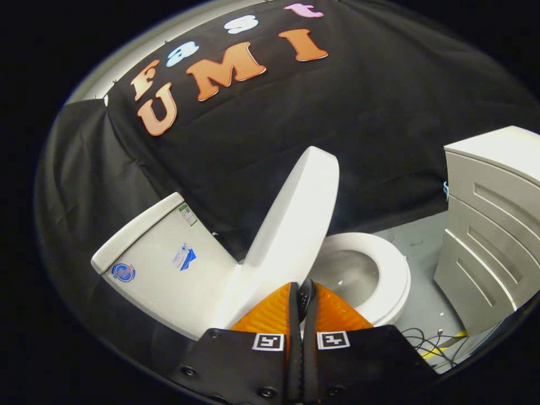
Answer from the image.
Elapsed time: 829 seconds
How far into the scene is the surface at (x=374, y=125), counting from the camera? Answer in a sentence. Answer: I'd say 80.4 cm.
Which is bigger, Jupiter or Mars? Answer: Jupiter is bigger.
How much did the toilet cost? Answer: I can't tell the toilet's price from the photo.
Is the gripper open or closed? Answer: It looks closed.
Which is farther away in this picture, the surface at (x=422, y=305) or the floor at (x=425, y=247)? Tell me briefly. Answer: The floor at (x=425, y=247), I'd say.
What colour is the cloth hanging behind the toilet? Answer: The cloth behind the toilet is black.
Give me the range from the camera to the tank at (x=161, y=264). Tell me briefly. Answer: Looks like 39.2 cm.
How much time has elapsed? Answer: 829 seconds have elapsed.
